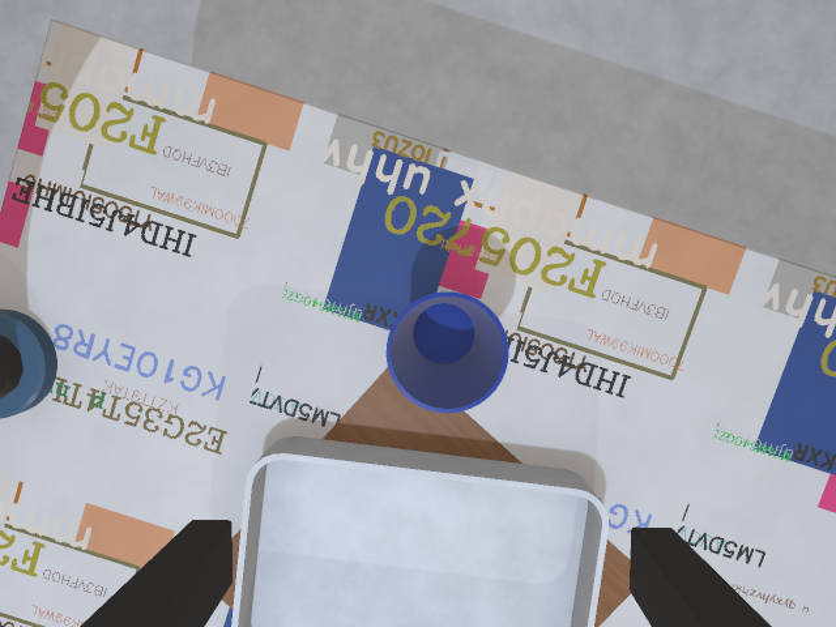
The lateral correction needed for the cup at [447, 352] is to the right.
Distance from the fingertips to the tray at [414, 541]: 443 millimetres.
The cup at [447, 352] lies ahead of the gripper tips, along the gripper axis, by 404 millimetres.
Using the gripper's own axes, the move from the fingertips to the point at [376, 176] is 45 millimetres left, 133 millimetres up and 407 millimetres forward.
The camera's distance to the point at [418, 146] comes out to 530 millimetres.
The lateral move that lines the hand up with the point at [353, 345] is 66 millimetres left.
Centering the tool tip on the point at [418, 146] calls for a sideways translation of 11 millimetres left.
